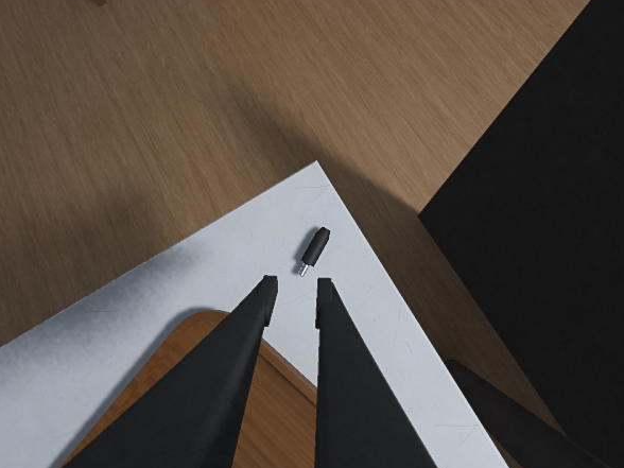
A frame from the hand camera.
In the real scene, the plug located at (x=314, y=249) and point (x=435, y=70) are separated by 132.8 centimeters, point to point.
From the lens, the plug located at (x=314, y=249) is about 24.8 centimeters away.
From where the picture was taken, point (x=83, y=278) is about 132.3 centimeters away.
